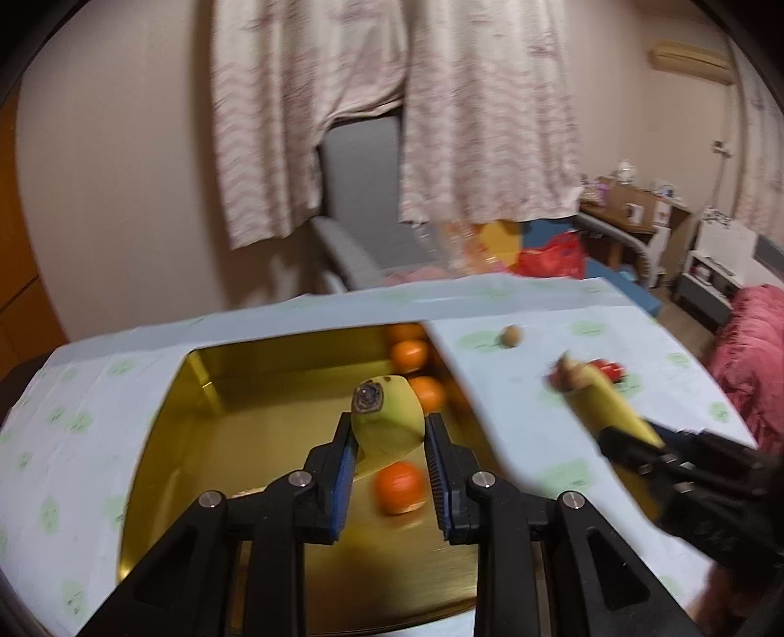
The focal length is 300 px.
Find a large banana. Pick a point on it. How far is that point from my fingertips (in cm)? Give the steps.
Where the fingertips would meet: pixel (388, 419), depth ≈ 13.1 cm
Large banana: pixel (387, 416), depth ≈ 9.6 cm
Ahead = object depth - fingertip depth = 9.6 - 13.1 = -3.5 cm
Right of the fingertips ≈ 0.0 cm
Down from the fingertips ≈ -1.0 cm
Distance = √(ahead² + right² + down²) = √((-3.5)² + 0.0² + (-1.0)²) = 3.6 cm
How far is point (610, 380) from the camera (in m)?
0.295
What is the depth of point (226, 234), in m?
1.031
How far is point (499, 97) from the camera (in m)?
0.760
